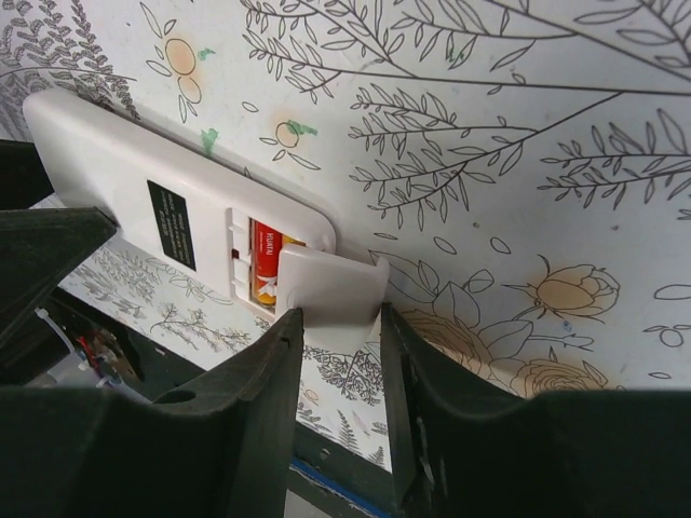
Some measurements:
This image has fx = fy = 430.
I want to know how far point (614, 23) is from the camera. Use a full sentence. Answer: Measured from the camera, point (614, 23) is 7.4 centimetres away.
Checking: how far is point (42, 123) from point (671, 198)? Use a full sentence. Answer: The Euclidean distance from point (42, 123) to point (671, 198) measures 19.6 centimetres.
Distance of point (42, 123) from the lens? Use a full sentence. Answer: The distance from the camera to point (42, 123) is 15.6 centimetres.
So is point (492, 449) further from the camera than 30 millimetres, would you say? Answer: yes
